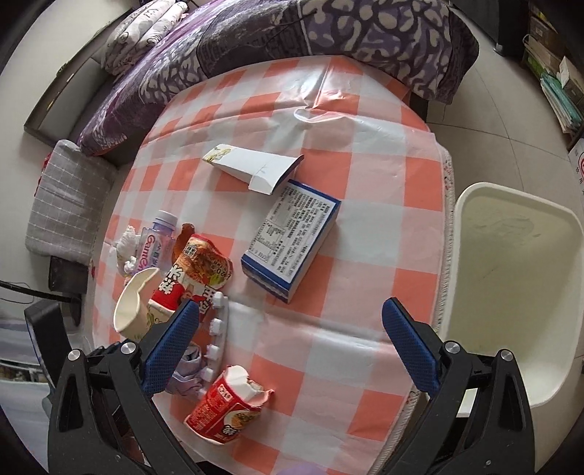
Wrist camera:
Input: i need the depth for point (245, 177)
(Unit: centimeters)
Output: About 24 cm.
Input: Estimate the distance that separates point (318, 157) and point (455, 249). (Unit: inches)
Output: About 7 in.
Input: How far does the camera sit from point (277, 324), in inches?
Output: About 8 in.
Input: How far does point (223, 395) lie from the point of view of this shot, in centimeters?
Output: About 17 cm.
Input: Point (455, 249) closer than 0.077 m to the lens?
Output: No.
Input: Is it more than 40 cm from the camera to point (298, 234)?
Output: No.
